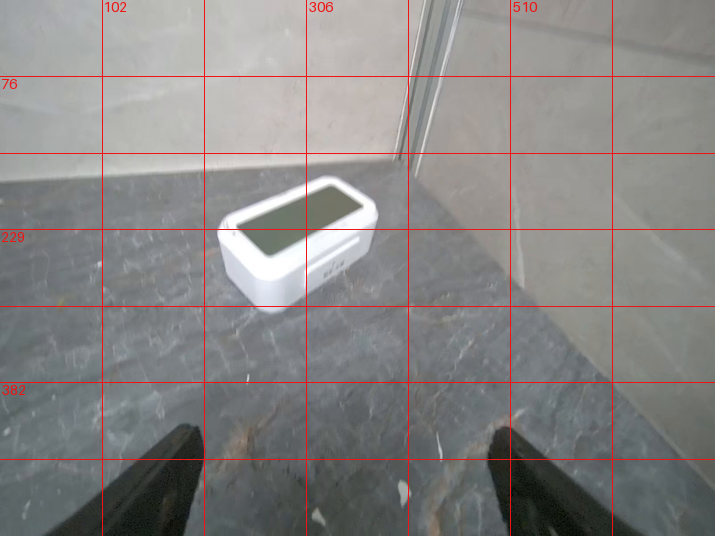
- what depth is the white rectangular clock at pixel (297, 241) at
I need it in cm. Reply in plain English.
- 23.5 centimetres, roughly.
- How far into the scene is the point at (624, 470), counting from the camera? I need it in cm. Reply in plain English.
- Around 19.1 centimetres.
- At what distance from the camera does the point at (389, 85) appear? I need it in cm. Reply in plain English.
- Roughly 45.1 centimetres.
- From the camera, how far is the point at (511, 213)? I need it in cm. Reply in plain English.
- I'd estimate 37.0 centimetres.
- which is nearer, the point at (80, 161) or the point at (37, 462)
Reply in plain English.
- That's the point at (37, 462).
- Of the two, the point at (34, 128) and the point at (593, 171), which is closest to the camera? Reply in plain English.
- I'd say the point at (593, 171).
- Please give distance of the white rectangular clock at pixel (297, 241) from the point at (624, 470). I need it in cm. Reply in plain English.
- They're about 25.5 centimetres apart.
